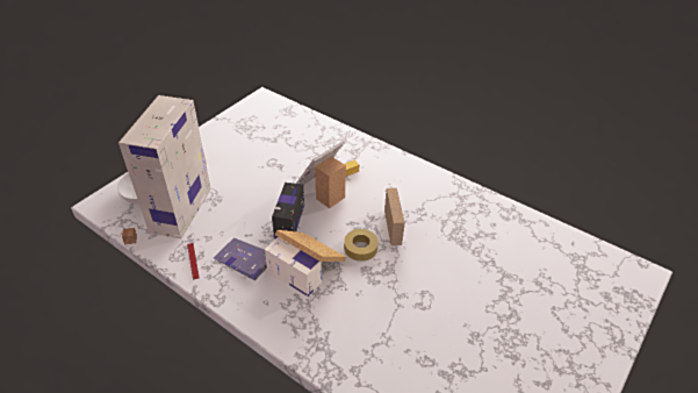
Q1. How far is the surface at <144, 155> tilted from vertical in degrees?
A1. Roughly 0 deg.

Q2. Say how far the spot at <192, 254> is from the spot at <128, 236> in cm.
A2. Roughly 12.1 cm.

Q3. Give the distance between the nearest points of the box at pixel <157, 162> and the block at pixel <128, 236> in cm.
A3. Roughly 2.1 cm.

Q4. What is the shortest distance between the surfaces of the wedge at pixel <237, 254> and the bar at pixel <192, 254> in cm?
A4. Roughly 2.8 cm.

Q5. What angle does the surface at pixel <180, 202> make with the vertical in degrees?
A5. Roughly 0 deg.

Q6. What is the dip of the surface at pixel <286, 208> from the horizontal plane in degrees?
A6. Roughly 0 deg.

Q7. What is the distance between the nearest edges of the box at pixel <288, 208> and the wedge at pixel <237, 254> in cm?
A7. Roughly 3.7 cm.

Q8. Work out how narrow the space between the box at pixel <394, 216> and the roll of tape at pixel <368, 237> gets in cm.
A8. Roughly 2.4 cm.

